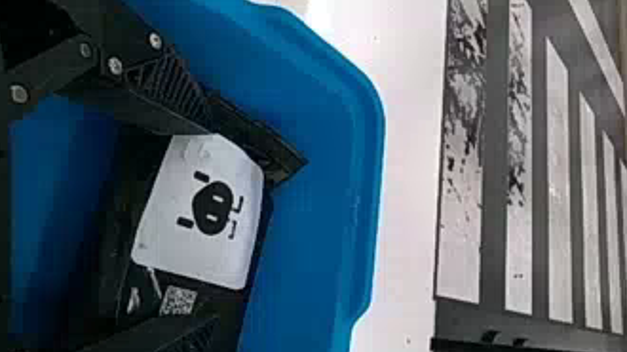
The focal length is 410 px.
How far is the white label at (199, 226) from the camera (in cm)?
18.7
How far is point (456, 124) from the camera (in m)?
2.058
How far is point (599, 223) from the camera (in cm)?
397.8
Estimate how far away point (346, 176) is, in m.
0.210
